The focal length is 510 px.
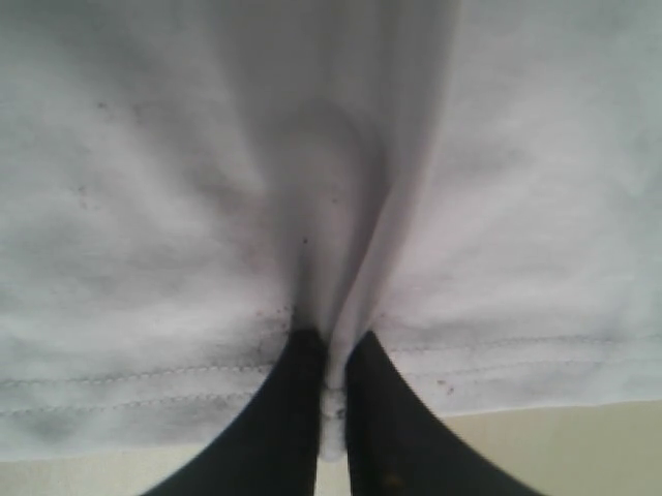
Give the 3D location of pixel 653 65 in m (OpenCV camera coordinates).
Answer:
(0.073, -0.037, 0.117)

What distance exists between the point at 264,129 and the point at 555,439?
4.84 inches

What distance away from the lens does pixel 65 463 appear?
0.413 ft

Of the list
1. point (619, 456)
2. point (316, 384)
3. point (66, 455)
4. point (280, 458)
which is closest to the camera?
point (280, 458)

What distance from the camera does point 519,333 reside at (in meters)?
0.138

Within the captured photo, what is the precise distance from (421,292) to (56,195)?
84 millimetres

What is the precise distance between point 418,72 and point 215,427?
9.3 cm

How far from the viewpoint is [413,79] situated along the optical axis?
107 mm

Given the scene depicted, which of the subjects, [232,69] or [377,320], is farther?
[377,320]

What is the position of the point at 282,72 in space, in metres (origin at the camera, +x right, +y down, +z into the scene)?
(-0.009, -0.031, 0.101)

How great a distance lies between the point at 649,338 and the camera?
0.147 metres

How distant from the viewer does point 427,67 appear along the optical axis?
0.348 ft

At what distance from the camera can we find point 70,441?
11.9 cm

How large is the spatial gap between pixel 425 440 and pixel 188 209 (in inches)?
2.58

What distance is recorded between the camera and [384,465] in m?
0.068

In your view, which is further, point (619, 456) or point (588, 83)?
point (619, 456)

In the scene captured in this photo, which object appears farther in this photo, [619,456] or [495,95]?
[619,456]

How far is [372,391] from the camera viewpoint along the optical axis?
3.47 inches

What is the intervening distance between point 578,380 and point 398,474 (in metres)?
0.101

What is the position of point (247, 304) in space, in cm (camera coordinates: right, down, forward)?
(-1.9, 1.8, 11.9)

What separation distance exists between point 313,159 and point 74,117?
0.153 feet

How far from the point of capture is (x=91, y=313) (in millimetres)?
112

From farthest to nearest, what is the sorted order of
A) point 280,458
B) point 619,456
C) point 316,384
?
point 619,456 → point 316,384 → point 280,458
